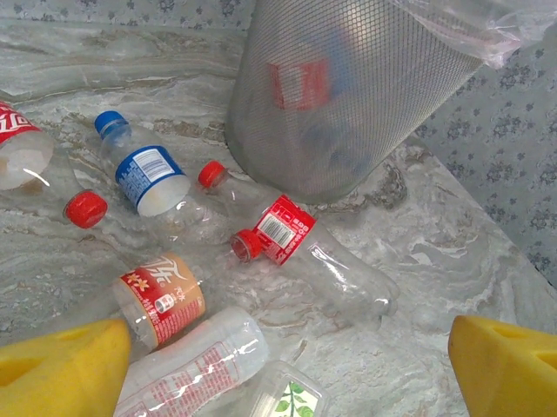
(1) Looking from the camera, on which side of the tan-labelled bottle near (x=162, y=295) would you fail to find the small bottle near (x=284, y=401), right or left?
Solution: left
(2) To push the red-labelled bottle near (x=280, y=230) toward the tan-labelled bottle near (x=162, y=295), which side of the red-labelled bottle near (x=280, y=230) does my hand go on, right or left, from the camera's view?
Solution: right
